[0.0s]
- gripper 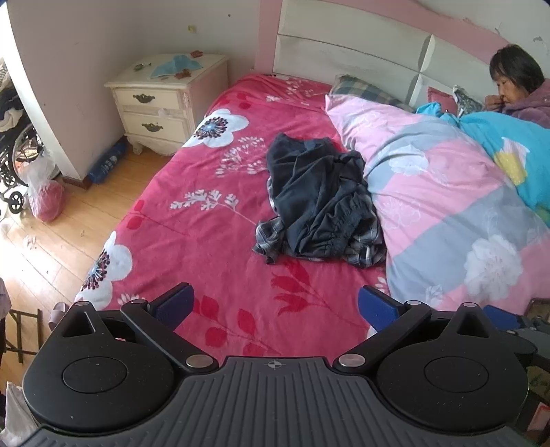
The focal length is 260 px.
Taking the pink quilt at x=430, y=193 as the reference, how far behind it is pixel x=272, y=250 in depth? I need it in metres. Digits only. 0.112
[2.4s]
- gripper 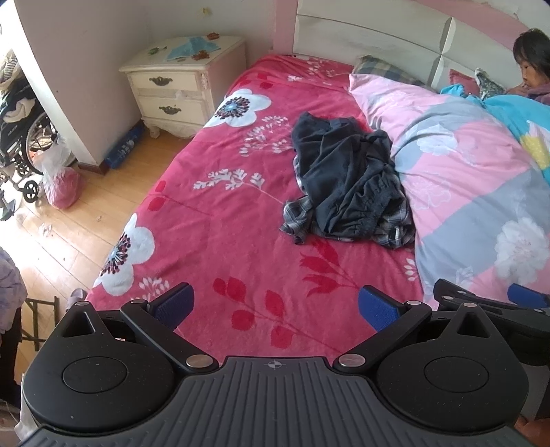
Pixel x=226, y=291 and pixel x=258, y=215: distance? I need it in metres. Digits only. 0.188
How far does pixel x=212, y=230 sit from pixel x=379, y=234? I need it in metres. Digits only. 0.375
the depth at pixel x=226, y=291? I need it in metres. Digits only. 0.506
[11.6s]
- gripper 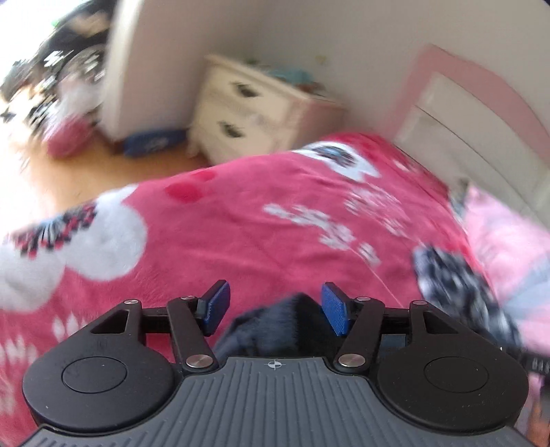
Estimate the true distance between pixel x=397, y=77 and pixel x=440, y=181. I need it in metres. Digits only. 0.482
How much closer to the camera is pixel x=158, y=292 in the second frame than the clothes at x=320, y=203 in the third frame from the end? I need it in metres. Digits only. 0.109
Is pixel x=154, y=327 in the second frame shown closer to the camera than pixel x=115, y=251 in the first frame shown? yes
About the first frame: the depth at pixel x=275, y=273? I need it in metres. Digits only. 0.562
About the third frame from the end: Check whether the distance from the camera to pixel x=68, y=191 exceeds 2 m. no
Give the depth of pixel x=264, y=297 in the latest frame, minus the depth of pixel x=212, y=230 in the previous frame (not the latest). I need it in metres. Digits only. -0.317
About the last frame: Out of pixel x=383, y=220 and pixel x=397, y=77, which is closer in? pixel x=383, y=220
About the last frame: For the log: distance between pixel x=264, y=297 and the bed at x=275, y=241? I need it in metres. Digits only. 0.085
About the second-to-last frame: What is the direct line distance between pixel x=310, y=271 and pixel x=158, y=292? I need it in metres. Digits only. 0.327
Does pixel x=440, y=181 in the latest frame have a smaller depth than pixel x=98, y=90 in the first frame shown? yes
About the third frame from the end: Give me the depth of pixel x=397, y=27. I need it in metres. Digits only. 0.689
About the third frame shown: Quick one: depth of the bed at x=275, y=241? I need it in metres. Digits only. 0.317
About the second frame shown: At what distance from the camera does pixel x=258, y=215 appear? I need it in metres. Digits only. 0.590
